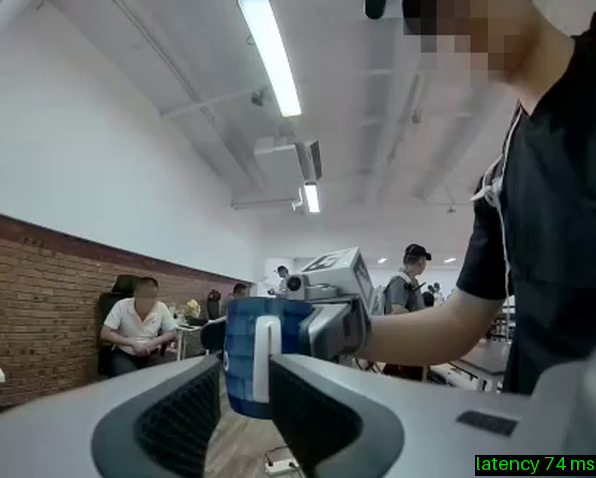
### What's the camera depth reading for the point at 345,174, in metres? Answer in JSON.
{"answer_m": 4.09}

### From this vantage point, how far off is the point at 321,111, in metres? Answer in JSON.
{"answer_m": 2.65}

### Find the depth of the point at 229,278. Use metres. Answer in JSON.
{"answer_m": 3.96}

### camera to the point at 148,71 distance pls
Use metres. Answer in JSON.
{"answer_m": 1.50}

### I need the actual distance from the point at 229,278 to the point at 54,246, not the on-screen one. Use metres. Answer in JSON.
{"answer_m": 3.09}

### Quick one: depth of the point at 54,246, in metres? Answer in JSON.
{"answer_m": 1.00}

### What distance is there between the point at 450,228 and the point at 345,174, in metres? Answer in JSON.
{"answer_m": 2.95}

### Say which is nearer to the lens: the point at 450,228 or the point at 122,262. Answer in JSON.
{"answer": "point at 122,262"}

